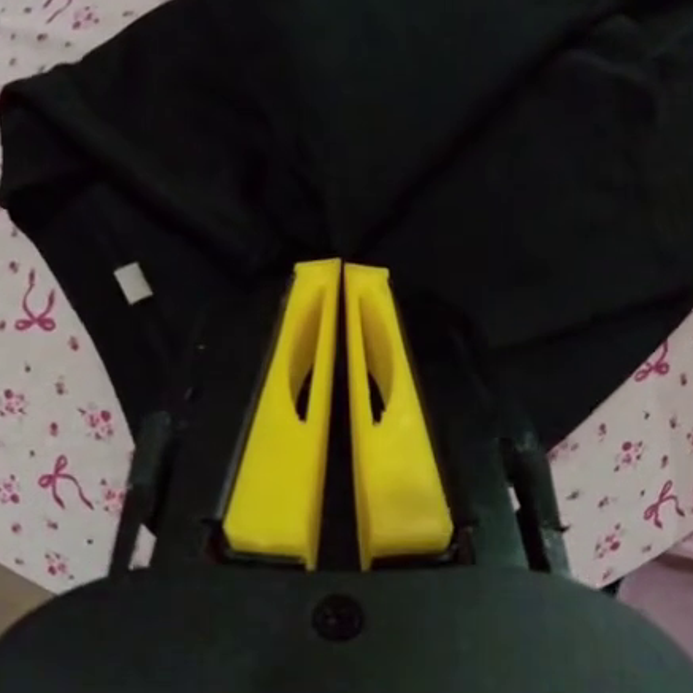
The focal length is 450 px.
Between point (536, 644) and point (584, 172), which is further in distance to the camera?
point (584, 172)

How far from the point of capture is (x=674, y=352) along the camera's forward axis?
0.718ft

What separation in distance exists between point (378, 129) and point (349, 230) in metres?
0.051

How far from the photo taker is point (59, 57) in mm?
190

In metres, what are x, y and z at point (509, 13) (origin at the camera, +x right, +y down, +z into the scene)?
(0.093, -0.179, 0.190)

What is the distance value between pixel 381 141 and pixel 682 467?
0.259m

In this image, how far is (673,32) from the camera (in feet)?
0.651

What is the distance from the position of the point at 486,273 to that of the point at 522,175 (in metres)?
0.054

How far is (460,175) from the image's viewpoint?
199 millimetres

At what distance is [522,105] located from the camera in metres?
0.198

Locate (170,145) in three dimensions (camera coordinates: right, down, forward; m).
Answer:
(-0.086, -0.095, 0.190)

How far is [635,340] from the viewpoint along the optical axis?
8.17 inches

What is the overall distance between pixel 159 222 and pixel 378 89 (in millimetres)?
124

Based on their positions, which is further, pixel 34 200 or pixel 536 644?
pixel 34 200

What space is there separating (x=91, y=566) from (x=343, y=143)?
0.856 feet

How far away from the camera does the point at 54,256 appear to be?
0.193m

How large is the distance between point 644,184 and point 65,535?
14.66 inches

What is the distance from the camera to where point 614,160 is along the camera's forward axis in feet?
0.658

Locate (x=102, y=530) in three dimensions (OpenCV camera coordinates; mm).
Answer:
(-129, 103, 210)

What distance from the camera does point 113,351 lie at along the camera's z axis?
19.7 cm
